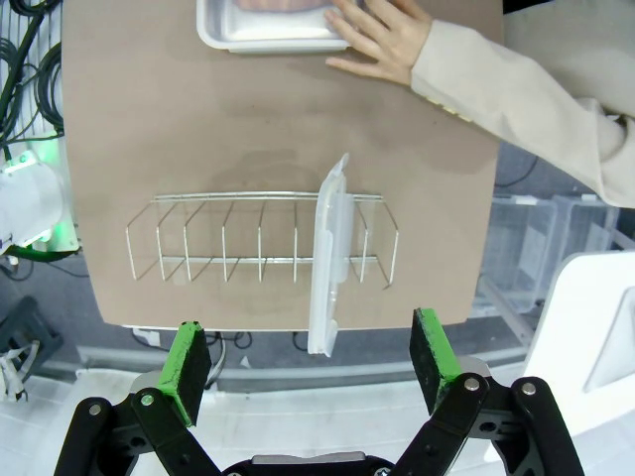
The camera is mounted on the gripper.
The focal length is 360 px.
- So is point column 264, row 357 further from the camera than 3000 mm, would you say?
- no
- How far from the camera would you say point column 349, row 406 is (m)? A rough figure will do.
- 1.58 m from the camera.
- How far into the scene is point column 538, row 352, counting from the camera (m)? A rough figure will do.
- The depth is 0.59 m.
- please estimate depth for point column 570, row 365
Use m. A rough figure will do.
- Maybe 0.62 m.
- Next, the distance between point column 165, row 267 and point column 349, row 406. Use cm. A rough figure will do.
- That's roughly 136 cm.
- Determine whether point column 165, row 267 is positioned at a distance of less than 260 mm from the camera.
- no
